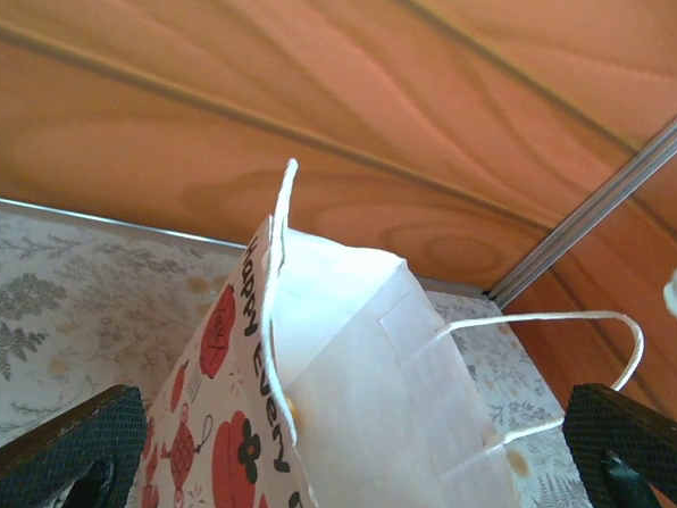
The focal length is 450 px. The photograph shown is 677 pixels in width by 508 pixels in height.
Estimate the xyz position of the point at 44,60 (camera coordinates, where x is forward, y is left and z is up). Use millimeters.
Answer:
(439, 290, 191)

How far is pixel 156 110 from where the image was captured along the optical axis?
507mm

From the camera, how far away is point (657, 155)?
2.512ft

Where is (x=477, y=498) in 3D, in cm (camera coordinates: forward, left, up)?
(23.8, -7.6, -13.3)

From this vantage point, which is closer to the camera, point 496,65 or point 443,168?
point 496,65

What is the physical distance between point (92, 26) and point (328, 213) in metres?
0.384

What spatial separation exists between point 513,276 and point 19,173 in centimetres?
88.8

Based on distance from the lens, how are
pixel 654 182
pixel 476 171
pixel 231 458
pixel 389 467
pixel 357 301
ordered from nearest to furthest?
pixel 231 458 → pixel 389 467 → pixel 357 301 → pixel 476 171 → pixel 654 182

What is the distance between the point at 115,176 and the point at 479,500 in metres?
0.523

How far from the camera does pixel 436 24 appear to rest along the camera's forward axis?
20.73 inches

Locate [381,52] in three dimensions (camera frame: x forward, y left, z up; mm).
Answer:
(535, -52, 244)

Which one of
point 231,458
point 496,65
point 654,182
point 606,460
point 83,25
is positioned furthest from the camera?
point 654,182

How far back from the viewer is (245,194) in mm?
628

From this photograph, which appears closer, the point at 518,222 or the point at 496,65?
the point at 496,65

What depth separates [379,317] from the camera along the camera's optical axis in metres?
0.333

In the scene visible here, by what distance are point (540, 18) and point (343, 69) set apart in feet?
0.861

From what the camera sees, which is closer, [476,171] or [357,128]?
[357,128]

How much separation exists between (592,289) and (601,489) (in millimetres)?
873

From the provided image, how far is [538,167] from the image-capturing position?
0.753 m

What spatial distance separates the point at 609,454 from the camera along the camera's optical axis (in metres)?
0.079

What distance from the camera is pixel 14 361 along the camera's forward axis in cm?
38.9

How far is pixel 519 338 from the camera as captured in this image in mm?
943

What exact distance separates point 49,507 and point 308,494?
28.2 centimetres
